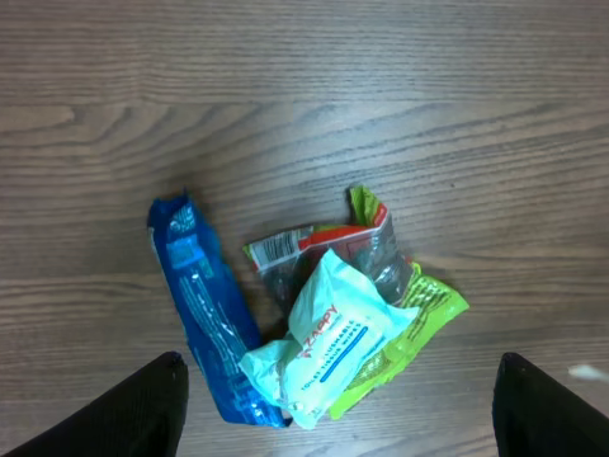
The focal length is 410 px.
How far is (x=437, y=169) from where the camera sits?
1.065 ft

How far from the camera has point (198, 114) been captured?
1.017 feet

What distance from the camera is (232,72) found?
307mm

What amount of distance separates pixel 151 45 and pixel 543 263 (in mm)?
357

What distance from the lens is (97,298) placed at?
325mm

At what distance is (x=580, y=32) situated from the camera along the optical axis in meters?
0.315

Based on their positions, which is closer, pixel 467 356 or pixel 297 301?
pixel 297 301

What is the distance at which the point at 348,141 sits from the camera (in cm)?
31.8

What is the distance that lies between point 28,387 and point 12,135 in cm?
19.1

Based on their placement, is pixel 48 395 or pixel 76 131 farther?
pixel 48 395

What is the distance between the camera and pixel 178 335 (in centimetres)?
33.2

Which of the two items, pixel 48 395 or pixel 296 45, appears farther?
pixel 48 395

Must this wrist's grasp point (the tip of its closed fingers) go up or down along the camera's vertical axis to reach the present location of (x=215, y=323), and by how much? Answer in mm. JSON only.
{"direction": "down", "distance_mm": 32}

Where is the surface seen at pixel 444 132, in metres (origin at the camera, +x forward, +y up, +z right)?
(0.321, 0.076, 0.112)

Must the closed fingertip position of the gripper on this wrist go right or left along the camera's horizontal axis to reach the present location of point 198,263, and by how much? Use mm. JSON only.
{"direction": "left", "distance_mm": 77}

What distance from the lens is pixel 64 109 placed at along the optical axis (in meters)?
0.305

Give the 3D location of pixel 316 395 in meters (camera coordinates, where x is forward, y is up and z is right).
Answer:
(0.277, -0.113, 0.009)

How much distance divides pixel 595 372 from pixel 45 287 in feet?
1.552

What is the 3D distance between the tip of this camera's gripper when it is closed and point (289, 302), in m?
0.211

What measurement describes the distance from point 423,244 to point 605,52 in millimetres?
218

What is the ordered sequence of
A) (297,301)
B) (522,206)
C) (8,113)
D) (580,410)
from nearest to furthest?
1. (580,410)
2. (297,301)
3. (8,113)
4. (522,206)

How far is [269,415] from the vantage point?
30.2 cm

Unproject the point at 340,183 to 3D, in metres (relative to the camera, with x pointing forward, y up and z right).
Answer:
(0.322, 0.035, 0.029)

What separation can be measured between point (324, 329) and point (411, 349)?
104 mm

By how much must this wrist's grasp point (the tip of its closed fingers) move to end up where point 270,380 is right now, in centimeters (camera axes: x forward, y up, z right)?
(19.4, -7.2, -2.9)

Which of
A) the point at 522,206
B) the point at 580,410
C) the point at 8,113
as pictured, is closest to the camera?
the point at 580,410

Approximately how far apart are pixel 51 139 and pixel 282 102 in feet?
0.549
